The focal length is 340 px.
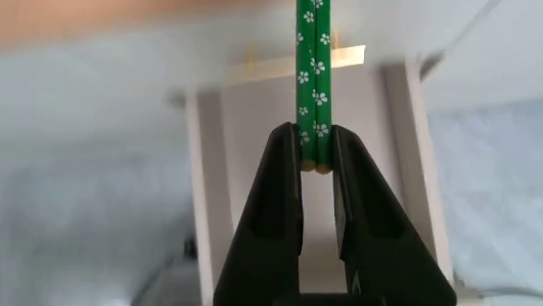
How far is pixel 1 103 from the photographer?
1.362ft

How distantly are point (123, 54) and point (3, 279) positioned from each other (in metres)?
1.161

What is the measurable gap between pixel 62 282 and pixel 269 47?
1.099 m

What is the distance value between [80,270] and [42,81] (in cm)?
89.5

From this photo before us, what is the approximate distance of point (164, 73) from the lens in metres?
0.388

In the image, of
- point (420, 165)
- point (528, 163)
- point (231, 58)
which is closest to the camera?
point (231, 58)

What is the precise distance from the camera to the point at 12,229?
1.113 metres

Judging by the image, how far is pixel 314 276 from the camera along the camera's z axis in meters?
0.591

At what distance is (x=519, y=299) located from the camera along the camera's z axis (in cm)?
89.3

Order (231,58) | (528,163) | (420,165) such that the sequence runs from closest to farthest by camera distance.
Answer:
(231,58) < (420,165) < (528,163)

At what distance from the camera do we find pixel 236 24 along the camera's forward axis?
0.975 ft

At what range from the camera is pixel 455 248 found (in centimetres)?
93.6

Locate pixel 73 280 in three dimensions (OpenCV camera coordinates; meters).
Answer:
(-0.613, 0.396, 1.072)

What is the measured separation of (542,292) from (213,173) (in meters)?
0.970

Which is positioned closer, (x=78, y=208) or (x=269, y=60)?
(x=269, y=60)

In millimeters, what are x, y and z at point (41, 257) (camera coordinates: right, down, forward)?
(-722, 328, 1092)

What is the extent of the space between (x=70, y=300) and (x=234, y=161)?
82.6cm

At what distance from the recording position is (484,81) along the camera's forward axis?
24.12 inches

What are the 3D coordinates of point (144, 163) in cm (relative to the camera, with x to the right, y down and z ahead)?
(-38.4, 3.1, 103.9)

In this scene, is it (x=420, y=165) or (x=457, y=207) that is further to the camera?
(x=457, y=207)

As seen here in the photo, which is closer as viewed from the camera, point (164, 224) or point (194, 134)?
point (194, 134)

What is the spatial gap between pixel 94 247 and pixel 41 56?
90.0 cm

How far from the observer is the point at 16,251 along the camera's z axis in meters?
1.106
